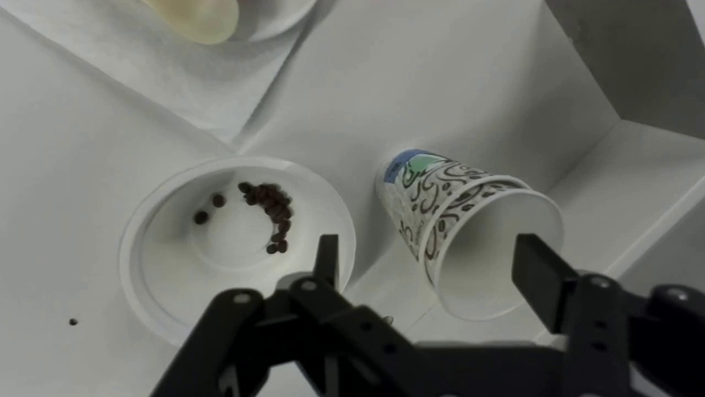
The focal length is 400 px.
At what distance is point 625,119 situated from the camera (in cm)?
39.8

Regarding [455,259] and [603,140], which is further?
[603,140]

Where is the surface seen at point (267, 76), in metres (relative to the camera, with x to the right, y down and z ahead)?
(-0.059, -0.083, 0.272)

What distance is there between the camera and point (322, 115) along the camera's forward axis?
0.996 feet

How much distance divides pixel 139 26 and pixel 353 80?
0.465 ft

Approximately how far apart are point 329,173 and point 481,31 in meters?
0.163

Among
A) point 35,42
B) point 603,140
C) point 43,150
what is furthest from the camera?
point 603,140

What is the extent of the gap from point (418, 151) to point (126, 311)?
0.871 ft

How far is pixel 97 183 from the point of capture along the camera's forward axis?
0.273 meters

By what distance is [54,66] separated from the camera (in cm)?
23.8

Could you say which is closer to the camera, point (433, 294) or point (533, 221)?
point (533, 221)

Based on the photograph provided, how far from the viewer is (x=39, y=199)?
0.265 meters

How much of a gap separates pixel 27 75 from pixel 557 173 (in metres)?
0.434

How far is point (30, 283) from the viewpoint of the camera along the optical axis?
0.937 ft

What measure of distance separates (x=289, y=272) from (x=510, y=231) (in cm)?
17.9

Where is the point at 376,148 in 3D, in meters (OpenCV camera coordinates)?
(0.017, -0.043, 0.330)

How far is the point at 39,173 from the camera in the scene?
0.259 m

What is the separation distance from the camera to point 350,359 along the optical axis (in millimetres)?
90

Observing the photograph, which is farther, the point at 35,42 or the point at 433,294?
the point at 433,294

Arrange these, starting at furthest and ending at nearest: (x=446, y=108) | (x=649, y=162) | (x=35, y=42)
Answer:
(x=649, y=162)
(x=446, y=108)
(x=35, y=42)

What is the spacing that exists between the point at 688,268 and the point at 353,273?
0.443m

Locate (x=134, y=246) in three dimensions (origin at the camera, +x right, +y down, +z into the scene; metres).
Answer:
(-0.135, 0.028, 0.246)

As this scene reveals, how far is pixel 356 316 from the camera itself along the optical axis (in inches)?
3.82
